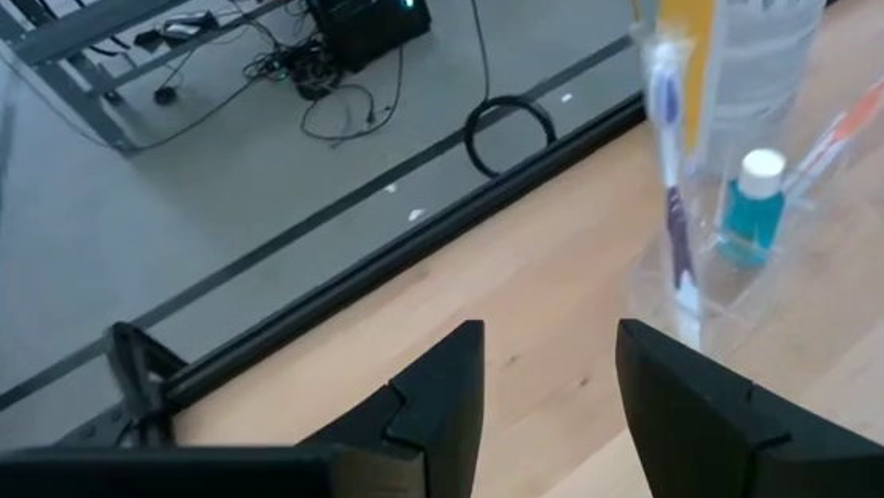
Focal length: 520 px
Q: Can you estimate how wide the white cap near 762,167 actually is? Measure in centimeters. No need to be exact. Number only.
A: 2
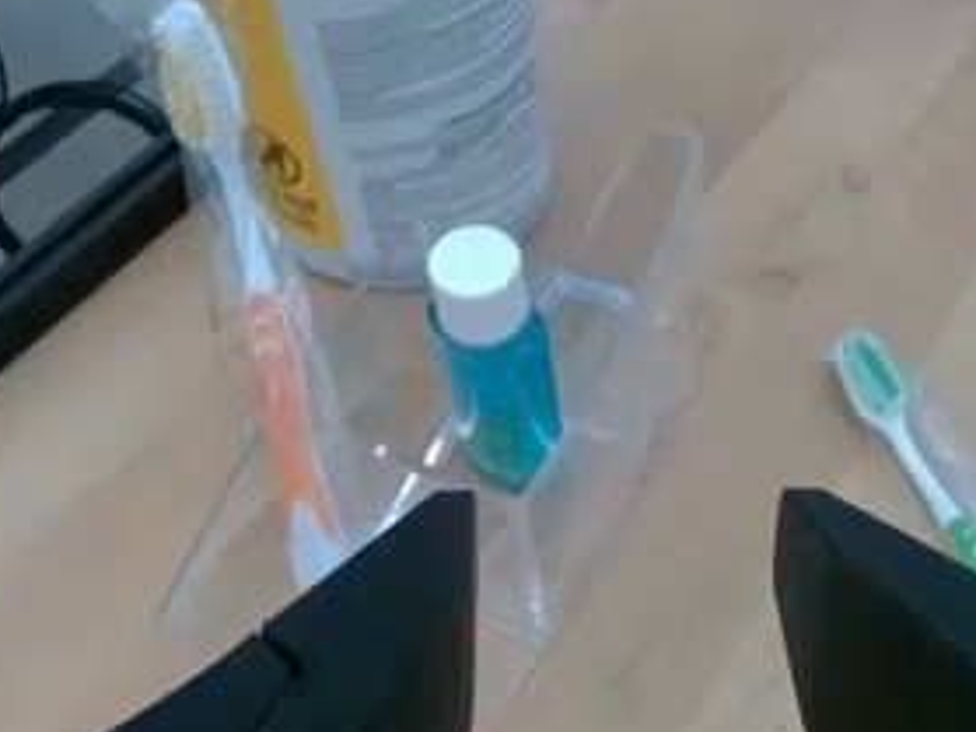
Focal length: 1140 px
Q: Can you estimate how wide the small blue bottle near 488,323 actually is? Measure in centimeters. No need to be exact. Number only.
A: 3
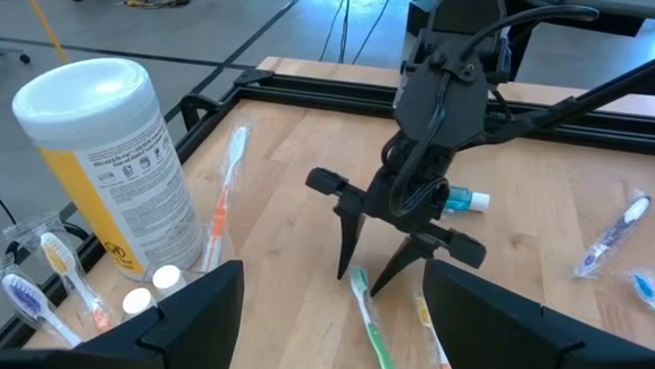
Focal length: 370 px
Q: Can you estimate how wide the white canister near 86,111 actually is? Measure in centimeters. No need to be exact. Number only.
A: 10
